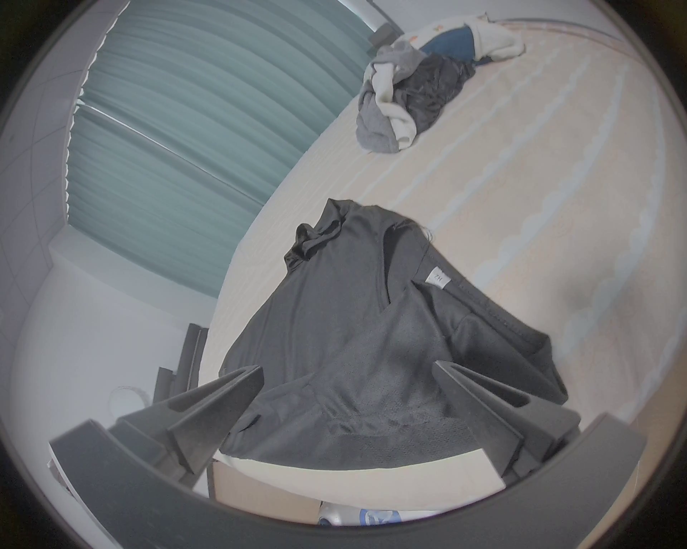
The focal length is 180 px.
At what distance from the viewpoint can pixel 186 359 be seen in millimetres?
1659

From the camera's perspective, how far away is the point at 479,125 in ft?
0.56

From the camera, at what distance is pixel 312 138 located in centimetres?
126.2

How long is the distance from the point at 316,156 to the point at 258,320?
2.439 ft

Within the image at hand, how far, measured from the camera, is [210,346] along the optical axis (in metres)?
0.77

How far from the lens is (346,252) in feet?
0.85

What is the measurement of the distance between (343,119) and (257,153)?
87.8 centimetres

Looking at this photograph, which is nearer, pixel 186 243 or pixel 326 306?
pixel 326 306

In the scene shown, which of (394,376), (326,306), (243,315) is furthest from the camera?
(243,315)

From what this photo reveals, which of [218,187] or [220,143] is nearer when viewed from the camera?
[220,143]

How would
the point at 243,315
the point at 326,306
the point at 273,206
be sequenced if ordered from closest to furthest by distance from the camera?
the point at 326,306 → the point at 243,315 → the point at 273,206

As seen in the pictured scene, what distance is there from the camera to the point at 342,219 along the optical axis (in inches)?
11.71

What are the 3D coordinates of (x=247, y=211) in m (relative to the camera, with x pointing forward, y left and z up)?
(1.563, 0.890, 0.588)

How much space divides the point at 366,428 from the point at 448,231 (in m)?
0.20

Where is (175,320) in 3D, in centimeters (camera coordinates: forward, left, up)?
(176.9, 206.6, -56.0)

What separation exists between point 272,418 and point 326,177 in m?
0.56

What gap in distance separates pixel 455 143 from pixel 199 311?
2.85 m

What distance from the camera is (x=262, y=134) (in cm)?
115.8

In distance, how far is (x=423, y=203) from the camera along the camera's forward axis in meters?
0.20

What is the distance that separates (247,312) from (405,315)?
1.578 feet

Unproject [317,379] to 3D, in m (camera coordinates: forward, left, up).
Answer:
(0.202, 0.030, -0.124)

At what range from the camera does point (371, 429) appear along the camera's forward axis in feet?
0.43
